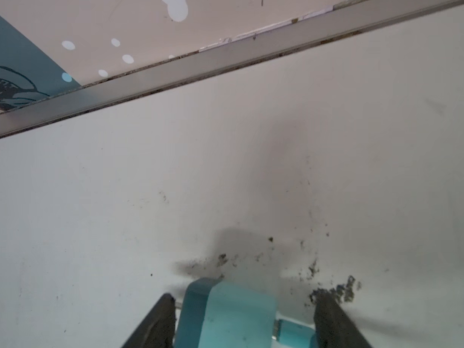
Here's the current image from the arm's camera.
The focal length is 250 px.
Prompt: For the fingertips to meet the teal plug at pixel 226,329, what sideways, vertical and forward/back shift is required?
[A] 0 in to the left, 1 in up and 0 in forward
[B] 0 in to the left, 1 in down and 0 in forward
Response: B

